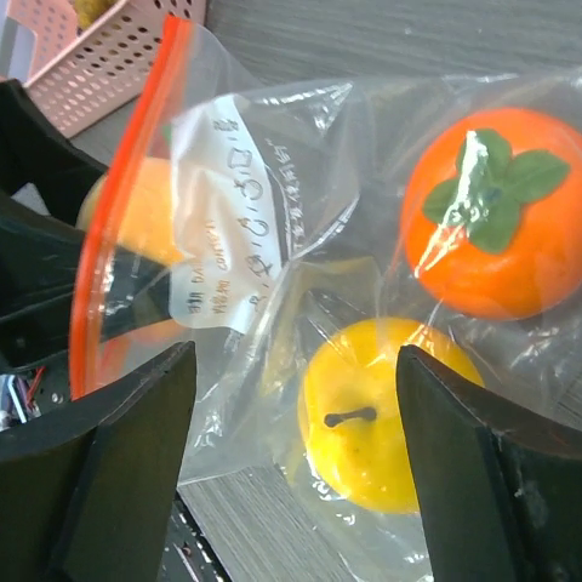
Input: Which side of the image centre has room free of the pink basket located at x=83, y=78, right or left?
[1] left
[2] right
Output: 2
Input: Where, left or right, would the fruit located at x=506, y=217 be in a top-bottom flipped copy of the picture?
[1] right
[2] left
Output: 1
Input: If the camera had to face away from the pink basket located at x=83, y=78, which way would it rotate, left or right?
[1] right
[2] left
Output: 1
